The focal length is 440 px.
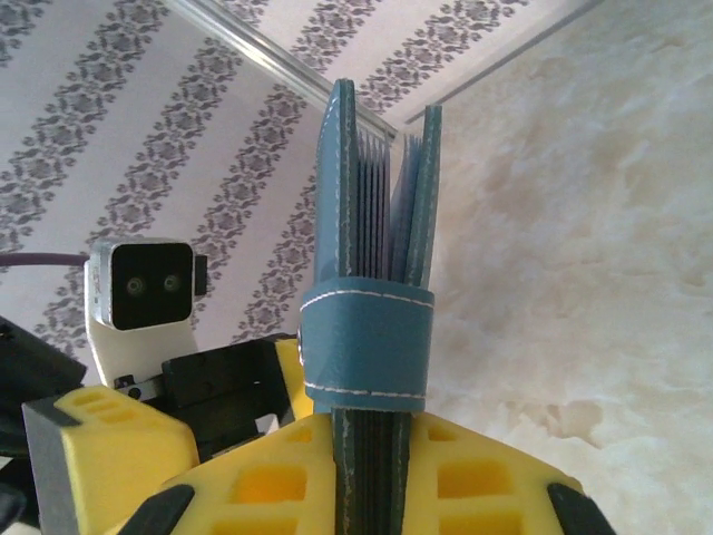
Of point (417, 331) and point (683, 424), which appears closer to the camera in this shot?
point (417, 331)

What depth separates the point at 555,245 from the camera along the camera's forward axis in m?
0.358

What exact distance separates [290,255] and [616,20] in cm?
57.4

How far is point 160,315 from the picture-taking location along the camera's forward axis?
0.709 ft

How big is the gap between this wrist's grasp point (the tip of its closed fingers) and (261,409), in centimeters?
16.7

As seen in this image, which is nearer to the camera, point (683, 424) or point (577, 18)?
point (683, 424)

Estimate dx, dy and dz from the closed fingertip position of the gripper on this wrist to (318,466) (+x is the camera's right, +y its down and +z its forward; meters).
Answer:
(-0.007, -0.005, -0.025)

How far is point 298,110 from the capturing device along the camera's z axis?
0.822 metres

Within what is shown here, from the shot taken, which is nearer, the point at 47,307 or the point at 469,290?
the point at 469,290

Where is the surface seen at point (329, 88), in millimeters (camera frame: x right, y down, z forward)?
(-51, -343, 816)

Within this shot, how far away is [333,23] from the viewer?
0.676 meters

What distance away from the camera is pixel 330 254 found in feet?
0.273

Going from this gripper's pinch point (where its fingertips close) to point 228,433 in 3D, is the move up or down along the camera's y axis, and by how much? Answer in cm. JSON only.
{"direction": "down", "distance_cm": 5.0}

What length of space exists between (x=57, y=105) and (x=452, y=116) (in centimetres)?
59.5

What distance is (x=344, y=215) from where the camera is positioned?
83 mm

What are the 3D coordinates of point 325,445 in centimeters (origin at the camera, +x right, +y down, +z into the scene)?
(-0.5, 3.0, 7.6)

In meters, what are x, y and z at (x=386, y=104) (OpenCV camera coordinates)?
(0.054, -0.311, 0.810)

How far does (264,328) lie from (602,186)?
1.906 feet

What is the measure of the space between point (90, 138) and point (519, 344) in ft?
2.241

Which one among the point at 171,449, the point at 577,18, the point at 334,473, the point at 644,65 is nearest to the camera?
the point at 334,473

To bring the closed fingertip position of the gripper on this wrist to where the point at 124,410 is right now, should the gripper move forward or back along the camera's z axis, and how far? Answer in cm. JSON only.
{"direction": "forward", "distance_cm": 5.4}

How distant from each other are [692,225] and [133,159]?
72.3 centimetres

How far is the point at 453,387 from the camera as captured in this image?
1.267ft

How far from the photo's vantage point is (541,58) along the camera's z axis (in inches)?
19.98

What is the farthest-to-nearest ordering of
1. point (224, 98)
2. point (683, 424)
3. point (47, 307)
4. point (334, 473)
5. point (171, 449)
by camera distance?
point (224, 98) → point (47, 307) → point (683, 424) → point (171, 449) → point (334, 473)

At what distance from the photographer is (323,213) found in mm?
88

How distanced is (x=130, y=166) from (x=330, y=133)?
2.343 ft
